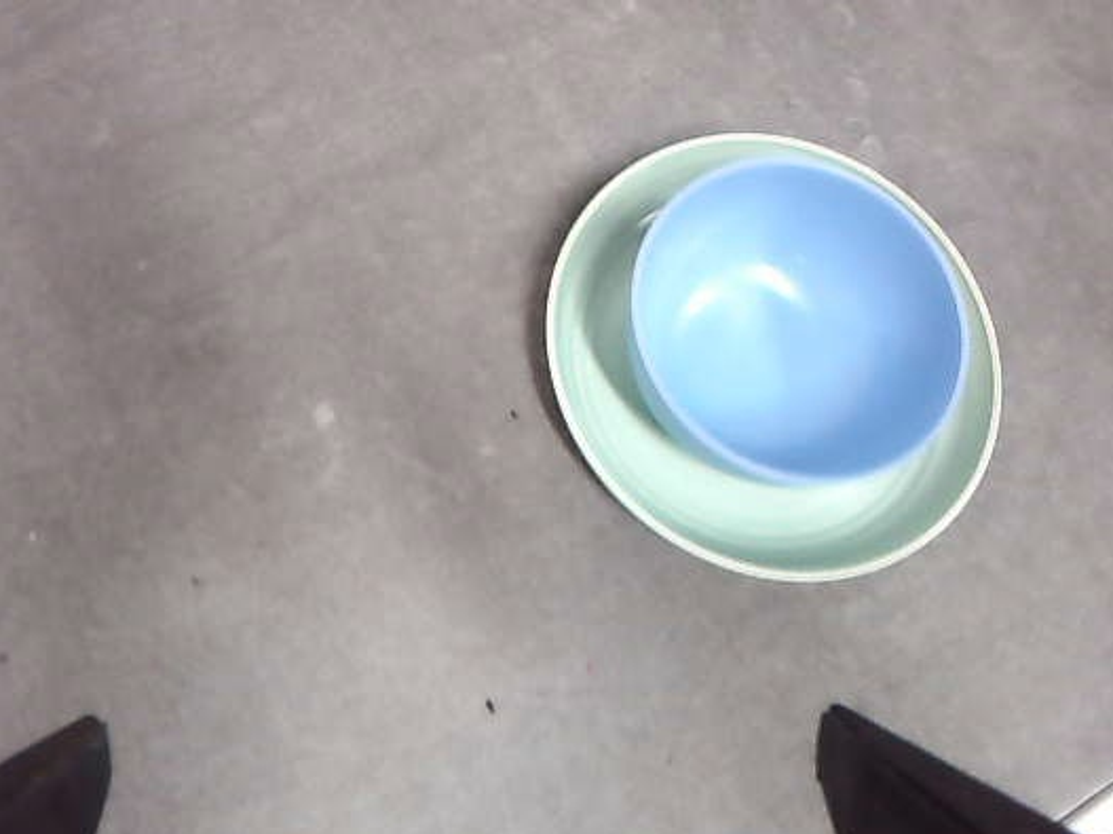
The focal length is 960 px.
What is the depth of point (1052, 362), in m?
0.453
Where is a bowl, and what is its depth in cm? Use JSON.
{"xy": [795, 317], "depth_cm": 42.6}
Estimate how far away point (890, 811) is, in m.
0.103
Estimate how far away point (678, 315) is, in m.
0.416
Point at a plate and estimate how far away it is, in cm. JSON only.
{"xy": [790, 531], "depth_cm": 40.3}
